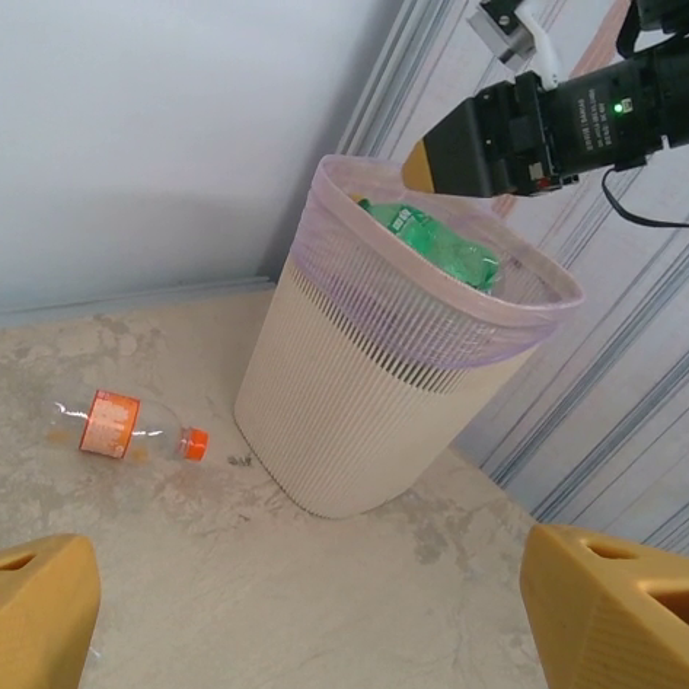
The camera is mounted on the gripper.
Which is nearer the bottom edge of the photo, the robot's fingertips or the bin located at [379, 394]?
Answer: The robot's fingertips are nearer the bottom of the photo than the bin located at [379, 394].
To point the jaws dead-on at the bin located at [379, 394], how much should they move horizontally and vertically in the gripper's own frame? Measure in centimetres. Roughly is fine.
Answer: The gripper should go 7 centimetres to the right and 18 centimetres down.
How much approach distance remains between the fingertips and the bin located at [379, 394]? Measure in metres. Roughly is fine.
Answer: 0.36 metres.
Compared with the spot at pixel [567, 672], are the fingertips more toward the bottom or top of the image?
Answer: The fingertips are nearer the top of the image than the spot at pixel [567, 672].
